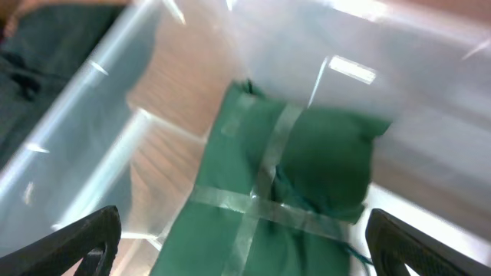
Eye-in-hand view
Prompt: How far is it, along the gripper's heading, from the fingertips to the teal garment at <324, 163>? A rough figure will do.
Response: Estimated 7 centimeters.

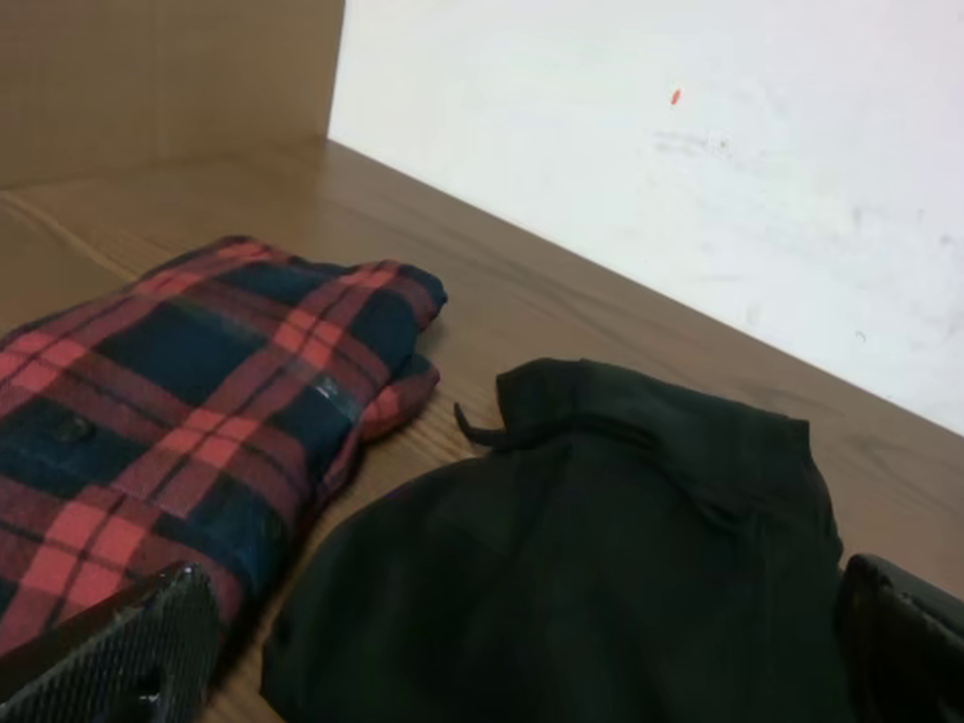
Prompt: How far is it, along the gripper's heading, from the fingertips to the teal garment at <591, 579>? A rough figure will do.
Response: Estimated 12 centimeters.

